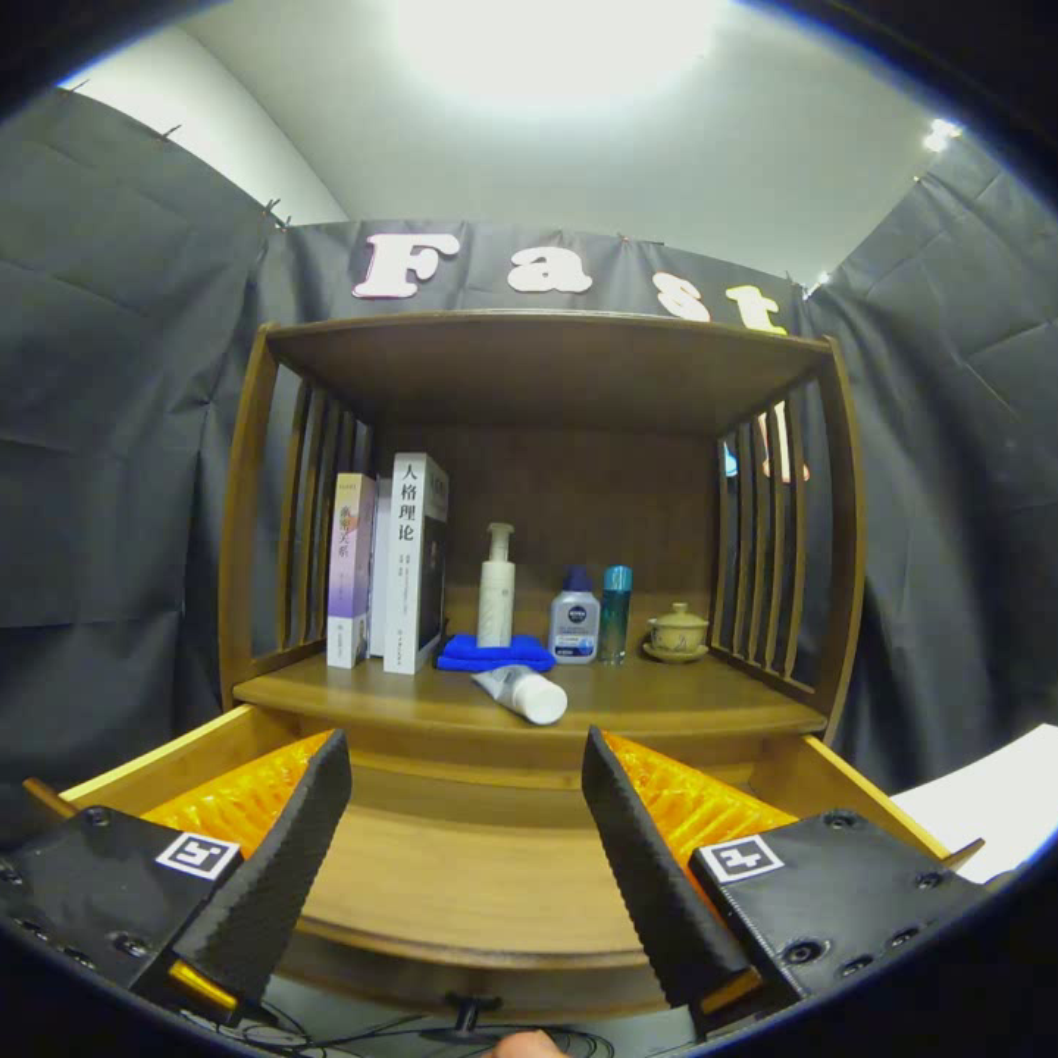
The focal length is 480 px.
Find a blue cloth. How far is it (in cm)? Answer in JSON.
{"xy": [462, 654], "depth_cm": 53.6}
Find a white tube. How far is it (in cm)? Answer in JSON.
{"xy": [523, 691], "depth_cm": 37.3}
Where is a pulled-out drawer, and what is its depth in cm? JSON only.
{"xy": [469, 882], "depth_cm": 27.2}
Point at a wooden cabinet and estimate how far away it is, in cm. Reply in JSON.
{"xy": [541, 368], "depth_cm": 48.4}
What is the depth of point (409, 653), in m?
0.507
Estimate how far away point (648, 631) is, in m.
0.671
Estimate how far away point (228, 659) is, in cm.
38.5
